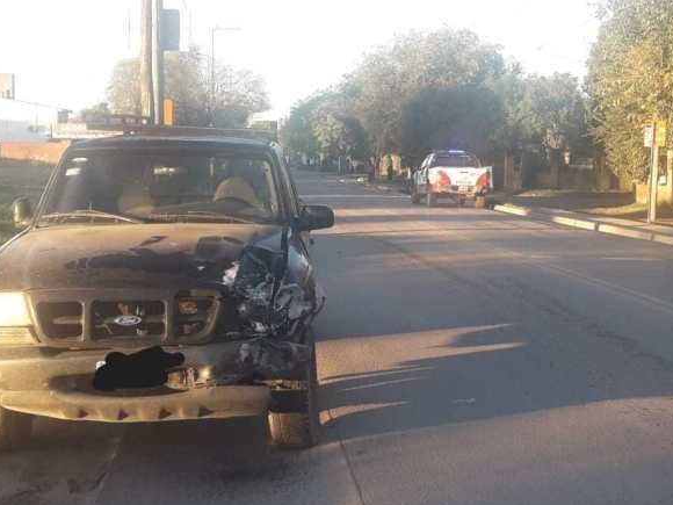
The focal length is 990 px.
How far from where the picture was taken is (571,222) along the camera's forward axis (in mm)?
27512

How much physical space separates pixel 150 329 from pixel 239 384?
1.87ft

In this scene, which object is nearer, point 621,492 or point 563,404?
point 621,492

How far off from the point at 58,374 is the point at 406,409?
2682mm

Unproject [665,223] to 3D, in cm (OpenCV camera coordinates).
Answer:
(903, -80, 2691)

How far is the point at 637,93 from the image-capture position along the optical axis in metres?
23.5

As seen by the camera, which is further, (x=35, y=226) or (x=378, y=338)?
(x=378, y=338)

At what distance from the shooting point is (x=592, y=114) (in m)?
36.9

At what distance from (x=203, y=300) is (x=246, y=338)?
0.31 metres

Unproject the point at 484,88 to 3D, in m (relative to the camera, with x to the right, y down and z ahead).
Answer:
(7.43, -8.21, 49.26)

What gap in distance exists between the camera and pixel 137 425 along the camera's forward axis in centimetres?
671

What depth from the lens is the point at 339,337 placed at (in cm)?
975

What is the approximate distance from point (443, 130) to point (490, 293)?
38.4 metres

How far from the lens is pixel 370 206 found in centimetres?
3484

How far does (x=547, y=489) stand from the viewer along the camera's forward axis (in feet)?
17.5

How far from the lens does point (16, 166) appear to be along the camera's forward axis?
5224 centimetres

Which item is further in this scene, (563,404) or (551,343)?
(551,343)

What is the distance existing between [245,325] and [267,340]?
0.48 feet

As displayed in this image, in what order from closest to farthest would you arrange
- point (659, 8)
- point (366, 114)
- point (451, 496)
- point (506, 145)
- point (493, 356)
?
point (451, 496)
point (493, 356)
point (659, 8)
point (506, 145)
point (366, 114)

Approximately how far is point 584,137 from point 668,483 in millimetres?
39765

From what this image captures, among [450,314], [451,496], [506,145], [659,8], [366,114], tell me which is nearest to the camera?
[451,496]

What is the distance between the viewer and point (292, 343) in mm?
5558

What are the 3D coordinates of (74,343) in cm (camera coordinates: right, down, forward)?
(-141, 49, 533)
